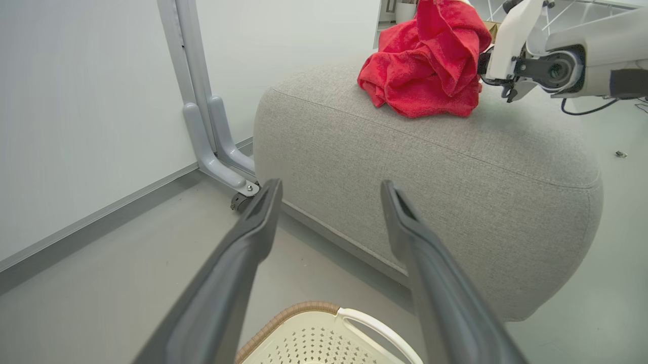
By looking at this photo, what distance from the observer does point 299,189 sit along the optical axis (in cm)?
46.9

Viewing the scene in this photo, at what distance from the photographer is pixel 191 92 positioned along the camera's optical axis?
23.50 inches

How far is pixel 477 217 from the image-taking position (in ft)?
0.979

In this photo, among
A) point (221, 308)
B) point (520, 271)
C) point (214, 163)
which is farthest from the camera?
point (214, 163)

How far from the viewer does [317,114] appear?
400 millimetres

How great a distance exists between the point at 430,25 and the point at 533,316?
587 millimetres

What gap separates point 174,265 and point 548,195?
2.082 ft

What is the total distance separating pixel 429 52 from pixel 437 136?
0.337 ft

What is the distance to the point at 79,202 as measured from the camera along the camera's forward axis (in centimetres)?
47.5

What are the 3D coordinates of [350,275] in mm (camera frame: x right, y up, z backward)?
(55, -216, -520)

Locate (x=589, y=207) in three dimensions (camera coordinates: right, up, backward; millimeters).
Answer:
(303, -40, -268)

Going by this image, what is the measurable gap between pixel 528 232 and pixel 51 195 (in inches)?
29.91

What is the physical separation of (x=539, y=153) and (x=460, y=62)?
0.145 m

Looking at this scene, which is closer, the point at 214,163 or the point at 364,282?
the point at 364,282

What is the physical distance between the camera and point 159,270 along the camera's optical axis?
497 mm

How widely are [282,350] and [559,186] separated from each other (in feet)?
1.275

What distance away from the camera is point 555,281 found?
29.8 centimetres

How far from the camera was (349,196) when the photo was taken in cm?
39.8

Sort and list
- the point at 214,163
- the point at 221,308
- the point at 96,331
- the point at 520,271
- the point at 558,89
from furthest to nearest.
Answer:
1. the point at 214,163
2. the point at 96,331
3. the point at 520,271
4. the point at 558,89
5. the point at 221,308

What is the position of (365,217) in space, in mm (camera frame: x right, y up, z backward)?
(67, -71, -396)

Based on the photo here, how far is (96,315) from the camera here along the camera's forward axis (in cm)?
41.7

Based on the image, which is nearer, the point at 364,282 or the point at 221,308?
the point at 221,308

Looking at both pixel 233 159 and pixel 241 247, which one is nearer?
pixel 241 247
